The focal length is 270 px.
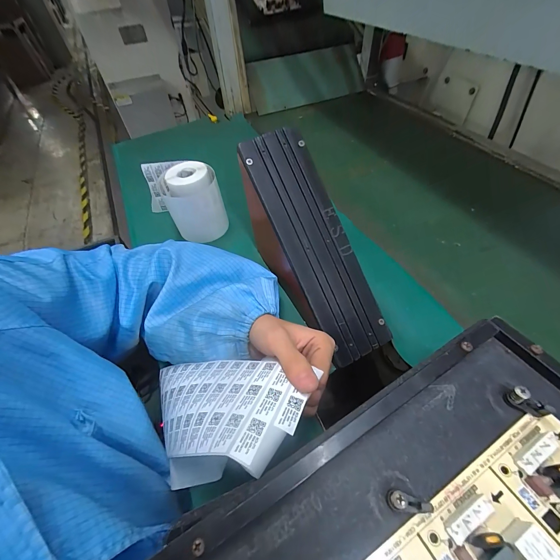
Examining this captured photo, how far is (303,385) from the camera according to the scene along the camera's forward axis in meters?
0.21

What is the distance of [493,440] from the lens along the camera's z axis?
0.16 m

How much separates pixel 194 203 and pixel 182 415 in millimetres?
294

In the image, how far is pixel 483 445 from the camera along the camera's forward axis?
162 millimetres

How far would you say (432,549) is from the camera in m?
0.14

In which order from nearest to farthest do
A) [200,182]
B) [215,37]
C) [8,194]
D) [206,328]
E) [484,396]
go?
1. [484,396]
2. [206,328]
3. [200,182]
4. [215,37]
5. [8,194]

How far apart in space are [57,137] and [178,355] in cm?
259.7

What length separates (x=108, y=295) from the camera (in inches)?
12.95

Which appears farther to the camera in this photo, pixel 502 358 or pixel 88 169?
pixel 88 169

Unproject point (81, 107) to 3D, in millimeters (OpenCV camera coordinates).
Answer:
(-1401, -1220, 1922)

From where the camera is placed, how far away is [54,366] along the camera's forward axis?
242mm

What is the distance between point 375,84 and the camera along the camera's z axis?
852 millimetres

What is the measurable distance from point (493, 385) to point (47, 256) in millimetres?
421

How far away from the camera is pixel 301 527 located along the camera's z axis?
0.489 ft

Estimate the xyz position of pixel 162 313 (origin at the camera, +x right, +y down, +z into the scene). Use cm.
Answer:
(-13.5, 3.8, 31.1)

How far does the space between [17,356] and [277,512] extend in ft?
0.77

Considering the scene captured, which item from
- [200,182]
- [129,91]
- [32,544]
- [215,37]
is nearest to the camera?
[32,544]

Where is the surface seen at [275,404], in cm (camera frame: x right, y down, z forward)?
(-0.3, 9.6, 20.9)

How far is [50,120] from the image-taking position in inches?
81.21

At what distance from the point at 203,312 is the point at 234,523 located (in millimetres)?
174

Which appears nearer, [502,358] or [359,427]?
[359,427]

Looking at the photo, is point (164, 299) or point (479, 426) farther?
point (164, 299)

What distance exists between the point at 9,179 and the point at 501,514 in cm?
251.1
